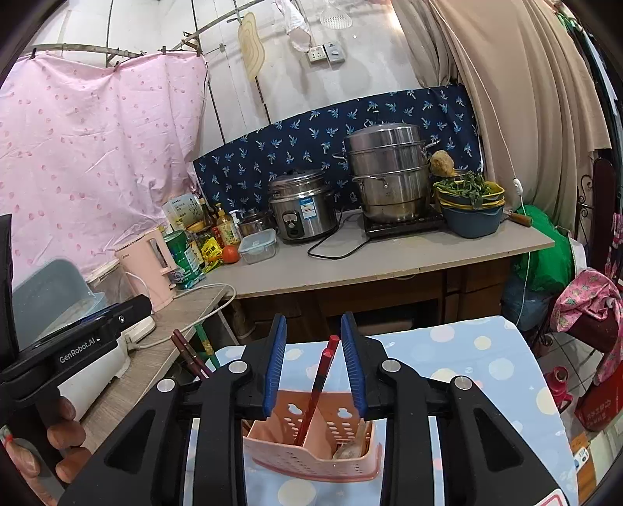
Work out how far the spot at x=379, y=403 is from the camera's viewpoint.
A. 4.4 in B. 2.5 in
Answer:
B. 2.5 in
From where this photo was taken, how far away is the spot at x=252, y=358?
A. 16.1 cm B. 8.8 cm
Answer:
B. 8.8 cm
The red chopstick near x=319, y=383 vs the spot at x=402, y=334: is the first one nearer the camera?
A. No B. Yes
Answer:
B. Yes
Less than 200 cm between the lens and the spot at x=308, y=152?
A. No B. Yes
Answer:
B. Yes
